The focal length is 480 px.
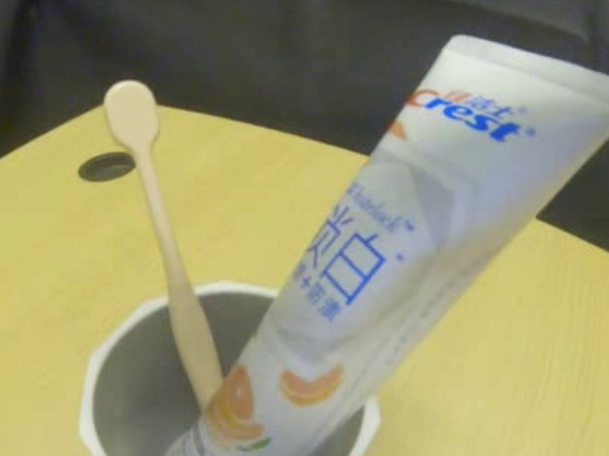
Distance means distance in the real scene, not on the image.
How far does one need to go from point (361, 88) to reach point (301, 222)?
245 mm

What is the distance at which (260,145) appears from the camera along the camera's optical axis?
22.38 inches

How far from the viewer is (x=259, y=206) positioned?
0.451 m

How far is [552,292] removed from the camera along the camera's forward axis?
0.388 m

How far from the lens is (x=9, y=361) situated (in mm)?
271

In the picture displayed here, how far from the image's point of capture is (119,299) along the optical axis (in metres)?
0.330

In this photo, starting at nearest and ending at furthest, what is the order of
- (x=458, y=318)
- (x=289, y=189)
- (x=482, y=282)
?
(x=458, y=318) < (x=482, y=282) < (x=289, y=189)

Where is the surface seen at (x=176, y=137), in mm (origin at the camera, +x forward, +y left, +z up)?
(588, 159, 139)

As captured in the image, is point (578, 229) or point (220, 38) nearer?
point (578, 229)

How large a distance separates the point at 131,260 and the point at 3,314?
4.64 inches

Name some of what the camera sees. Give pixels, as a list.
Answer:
- toothpaste [385, 273]
- toothbrush [168, 236]
- cup [125, 401]

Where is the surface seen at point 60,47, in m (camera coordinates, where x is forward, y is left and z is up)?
(0.772, 0.441, 0.429)

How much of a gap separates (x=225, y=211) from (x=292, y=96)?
26.4 cm

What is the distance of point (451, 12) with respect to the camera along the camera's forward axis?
1.494ft

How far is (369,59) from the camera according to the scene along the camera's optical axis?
0.538 meters

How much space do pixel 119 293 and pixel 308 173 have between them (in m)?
0.262

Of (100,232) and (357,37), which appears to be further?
(357,37)

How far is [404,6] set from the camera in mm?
480
